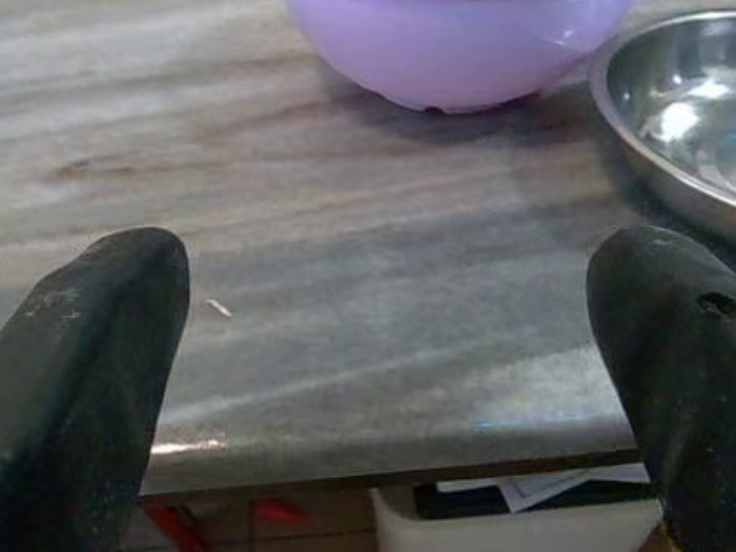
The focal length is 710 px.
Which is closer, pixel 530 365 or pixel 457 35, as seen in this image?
pixel 530 365

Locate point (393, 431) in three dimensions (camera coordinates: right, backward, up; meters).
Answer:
(0.006, -0.168, -0.037)

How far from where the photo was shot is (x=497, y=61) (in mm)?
220

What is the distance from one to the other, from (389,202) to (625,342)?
0.465 ft

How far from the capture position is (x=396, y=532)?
27.74 inches

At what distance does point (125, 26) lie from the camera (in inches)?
13.14

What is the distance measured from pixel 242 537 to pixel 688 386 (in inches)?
34.10

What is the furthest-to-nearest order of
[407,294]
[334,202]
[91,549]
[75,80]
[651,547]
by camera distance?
1. [651,547]
2. [75,80]
3. [334,202]
4. [407,294]
5. [91,549]

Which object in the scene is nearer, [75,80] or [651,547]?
[75,80]

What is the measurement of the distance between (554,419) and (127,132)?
186 millimetres

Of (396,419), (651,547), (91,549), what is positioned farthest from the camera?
(651,547)

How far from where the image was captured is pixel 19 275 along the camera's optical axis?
0.21 metres

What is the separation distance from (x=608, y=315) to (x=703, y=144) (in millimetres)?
172

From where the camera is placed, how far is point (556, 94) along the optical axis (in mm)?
268

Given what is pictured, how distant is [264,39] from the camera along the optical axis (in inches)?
12.48

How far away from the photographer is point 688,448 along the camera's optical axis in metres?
0.08

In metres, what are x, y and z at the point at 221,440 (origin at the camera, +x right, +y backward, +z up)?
(-0.035, -0.167, -0.039)

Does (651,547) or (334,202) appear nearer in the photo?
(334,202)

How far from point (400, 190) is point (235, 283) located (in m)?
0.07

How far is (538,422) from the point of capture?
171mm

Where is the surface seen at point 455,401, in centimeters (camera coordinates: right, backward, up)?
(2.1, -17.3, -3.1)

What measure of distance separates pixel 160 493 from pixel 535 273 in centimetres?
11.6

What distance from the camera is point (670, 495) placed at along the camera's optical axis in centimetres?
8.2
